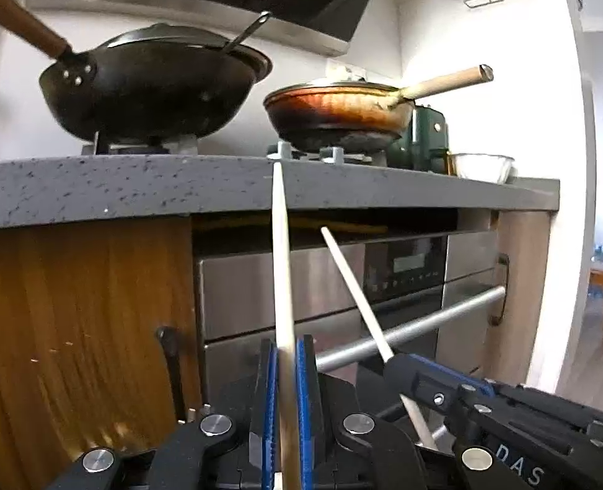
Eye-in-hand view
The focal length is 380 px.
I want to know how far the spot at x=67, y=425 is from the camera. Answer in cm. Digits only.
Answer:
24.6
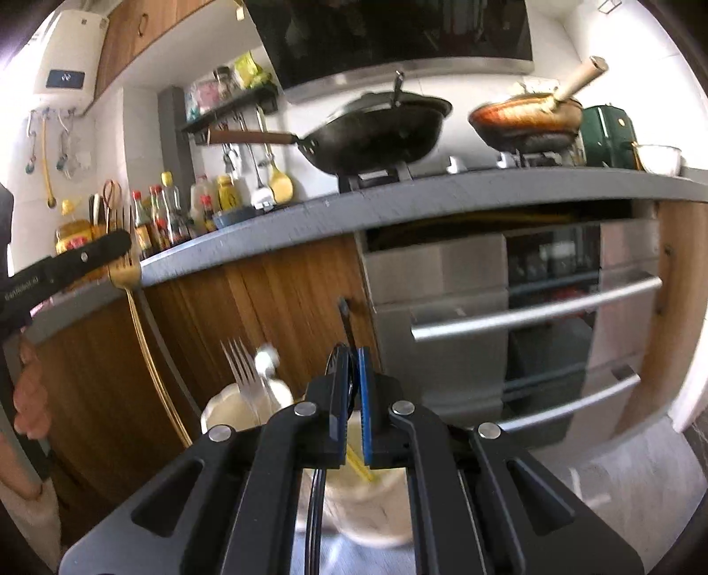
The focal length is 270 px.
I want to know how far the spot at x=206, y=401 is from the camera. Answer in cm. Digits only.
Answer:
53.7
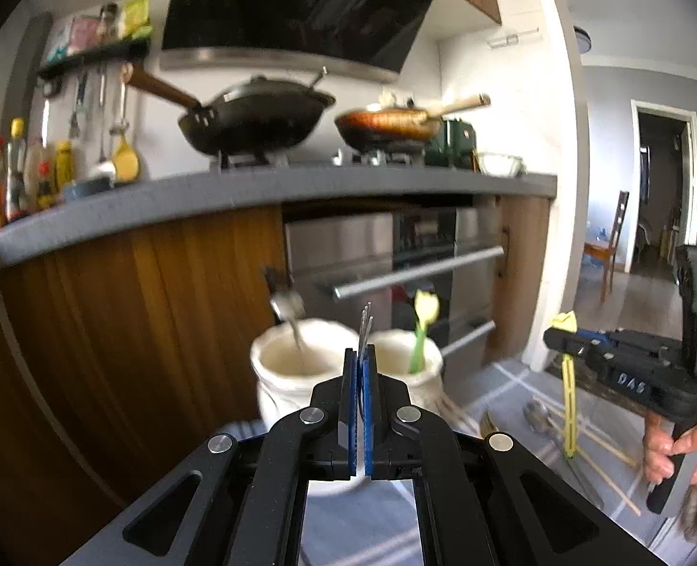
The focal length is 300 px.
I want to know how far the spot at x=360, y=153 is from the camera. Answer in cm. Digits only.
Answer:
82.7
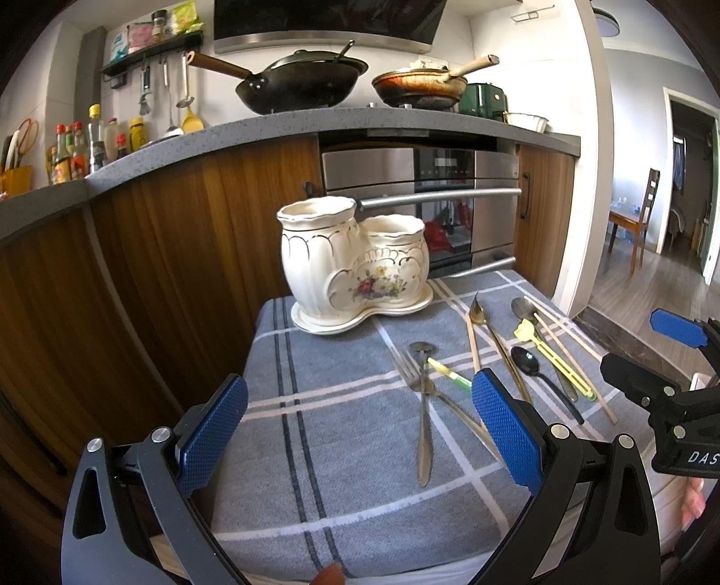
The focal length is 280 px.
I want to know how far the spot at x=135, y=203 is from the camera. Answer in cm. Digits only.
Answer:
35.3
